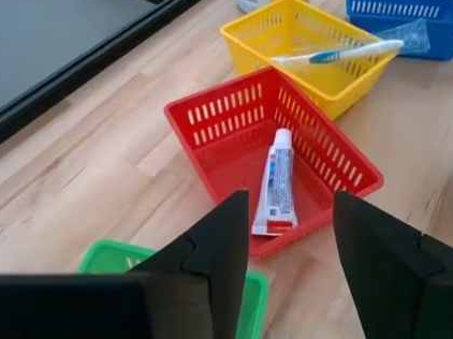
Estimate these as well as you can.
> Move the jaws to point at the green bin located at <114, 264>: how far each way? Answer in centimeters. Use signs: + is right and up.
[-10.1, -8.5]
> Relative to the fingertips, is the wrapped toothbrush located at <338, 55> or the red bin located at <269, 151> nearer?
red bin
> What's the approach-axis offset to the toothpaste tube located at <278, 185> from the fingertips? Answer in centimeters.
16.1
> Give the depth of the green bin located at <114, 264> relative to the camera. Answer in centimeters.
21.4
